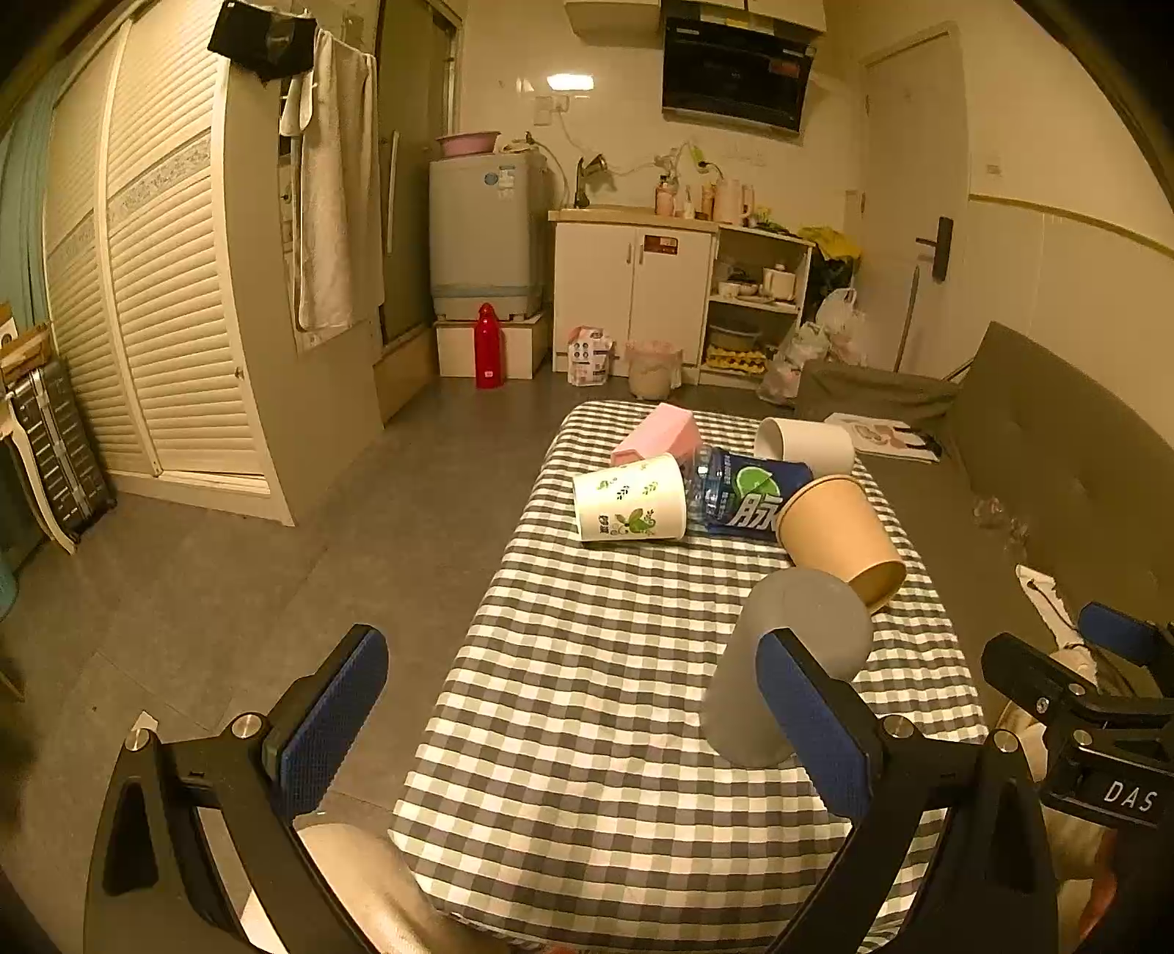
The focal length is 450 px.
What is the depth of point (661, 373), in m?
1.82
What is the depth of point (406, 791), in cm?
19.5
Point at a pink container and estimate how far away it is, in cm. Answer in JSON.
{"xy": [462, 144], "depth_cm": 152.1}
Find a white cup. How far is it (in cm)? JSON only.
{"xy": [637, 498], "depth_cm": 33.7}
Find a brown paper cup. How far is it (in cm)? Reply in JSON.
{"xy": [829, 528], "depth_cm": 29.0}
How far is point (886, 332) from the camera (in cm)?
153.6
